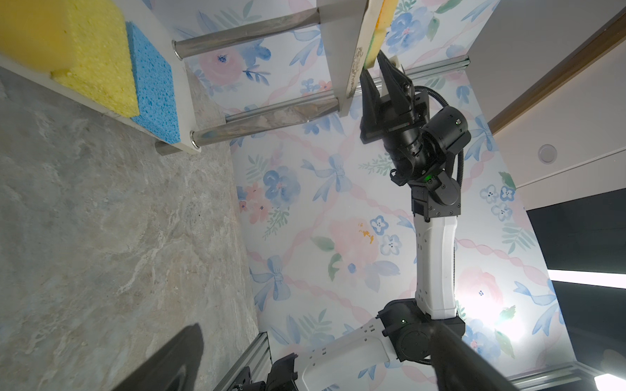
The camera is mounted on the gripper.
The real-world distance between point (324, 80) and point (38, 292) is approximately 85.6 centimetres.
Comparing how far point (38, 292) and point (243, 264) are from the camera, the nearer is point (38, 292).
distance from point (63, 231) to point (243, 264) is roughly 49.6 centimetres
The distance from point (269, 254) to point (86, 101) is 66.3 centimetres.
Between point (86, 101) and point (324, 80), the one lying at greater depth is point (324, 80).
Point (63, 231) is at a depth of 24.1 centimetres.
